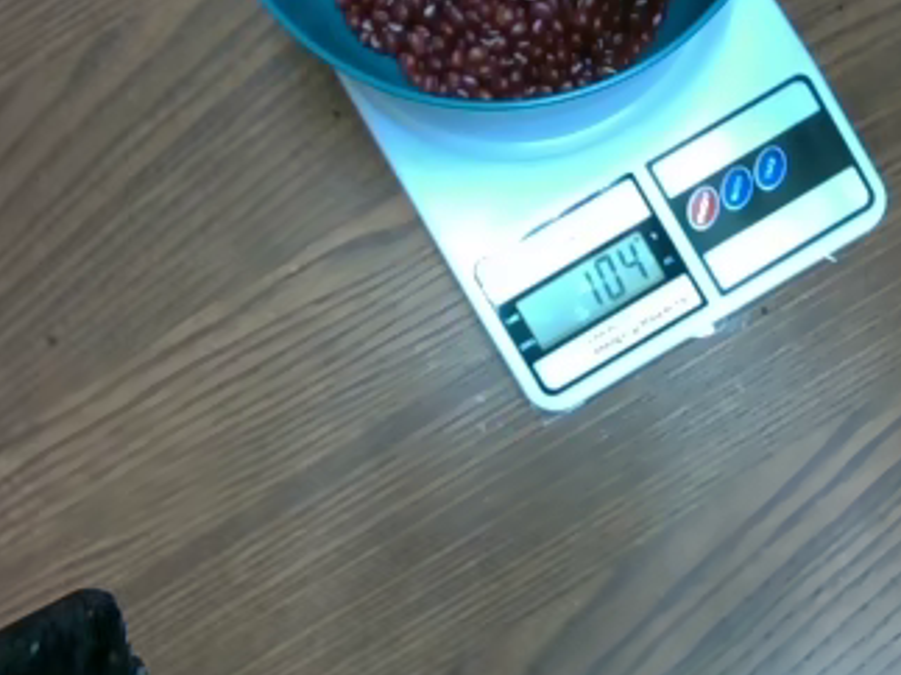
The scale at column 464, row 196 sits 25 cm from the gripper's fingertips.
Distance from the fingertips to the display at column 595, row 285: 24 cm.
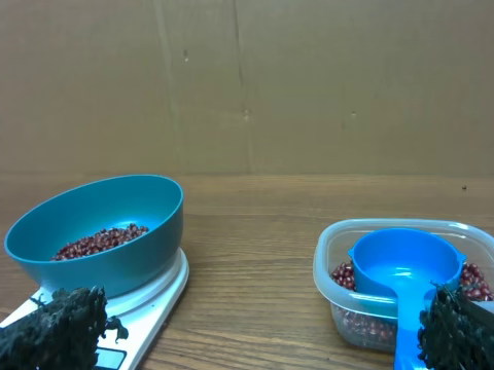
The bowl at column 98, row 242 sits 34 cm from the gripper's fingertips.
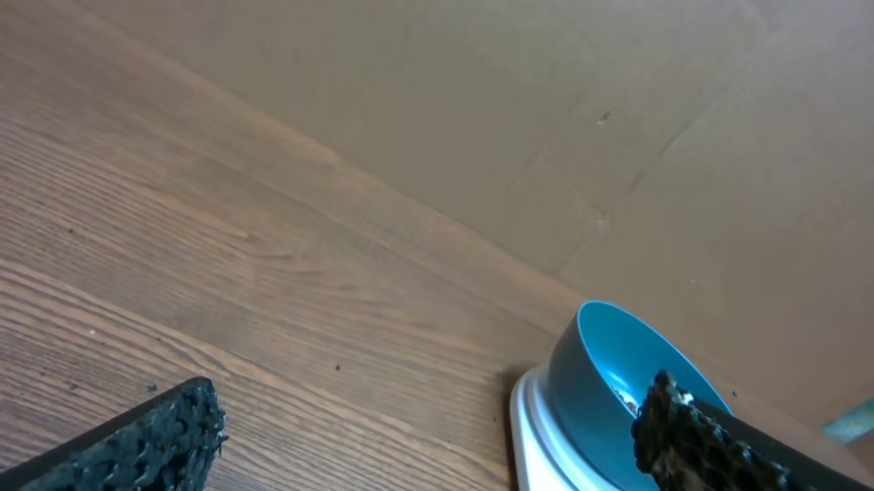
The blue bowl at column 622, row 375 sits 39 cm from the gripper's fingertips.
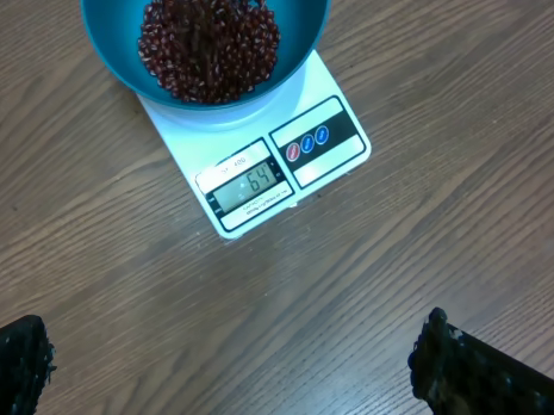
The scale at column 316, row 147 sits 26 cm from the gripper's fingertips.
